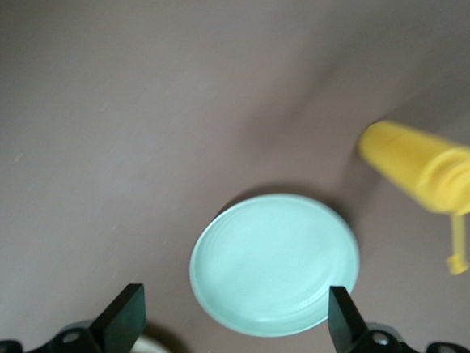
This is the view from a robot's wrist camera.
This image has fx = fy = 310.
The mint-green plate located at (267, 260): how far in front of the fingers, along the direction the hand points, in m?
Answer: 0.218
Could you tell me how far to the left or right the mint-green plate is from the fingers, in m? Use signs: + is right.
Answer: 0.021
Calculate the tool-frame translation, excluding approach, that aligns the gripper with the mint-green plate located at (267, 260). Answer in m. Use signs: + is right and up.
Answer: (0.021, -0.067)
